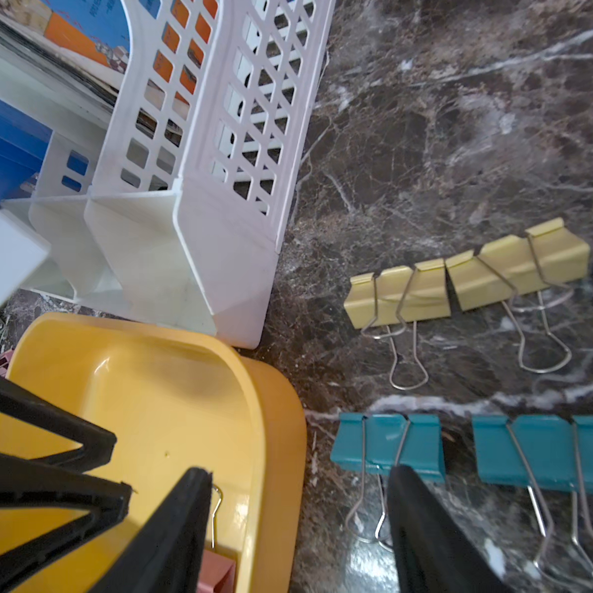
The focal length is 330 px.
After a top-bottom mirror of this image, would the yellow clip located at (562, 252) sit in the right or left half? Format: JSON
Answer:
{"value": "right"}
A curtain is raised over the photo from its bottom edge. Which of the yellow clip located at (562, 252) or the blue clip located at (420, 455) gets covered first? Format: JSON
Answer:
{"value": "the blue clip"}
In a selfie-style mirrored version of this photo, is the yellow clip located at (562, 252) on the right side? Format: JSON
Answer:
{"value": "no"}
